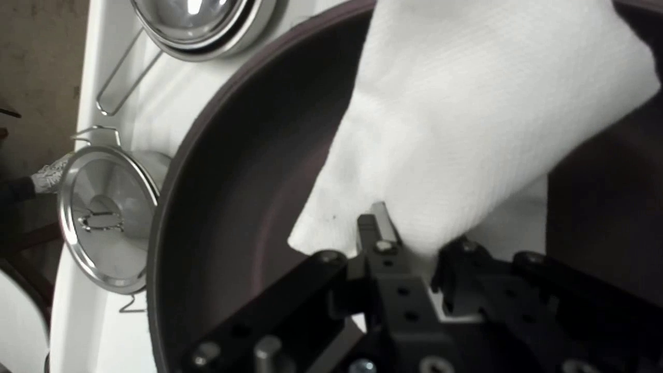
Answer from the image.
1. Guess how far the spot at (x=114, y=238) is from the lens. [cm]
26.0 cm
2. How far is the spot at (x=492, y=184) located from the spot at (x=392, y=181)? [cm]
3.7 cm
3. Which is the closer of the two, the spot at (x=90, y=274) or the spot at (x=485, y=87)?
The spot at (x=485, y=87)
